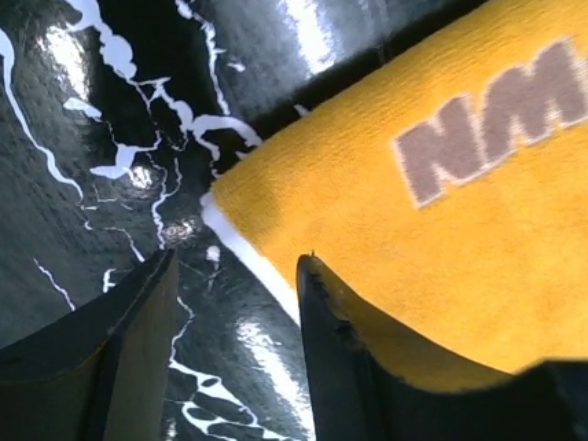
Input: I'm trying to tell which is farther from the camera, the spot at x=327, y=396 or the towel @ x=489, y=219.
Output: towel @ x=489, y=219
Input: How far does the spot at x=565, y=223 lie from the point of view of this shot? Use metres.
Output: 0.209
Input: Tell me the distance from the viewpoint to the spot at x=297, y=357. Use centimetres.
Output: 22.9
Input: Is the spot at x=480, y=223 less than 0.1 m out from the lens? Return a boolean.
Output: False
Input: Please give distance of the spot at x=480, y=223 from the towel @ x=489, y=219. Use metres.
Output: 0.004
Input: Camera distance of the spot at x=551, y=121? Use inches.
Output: 7.2
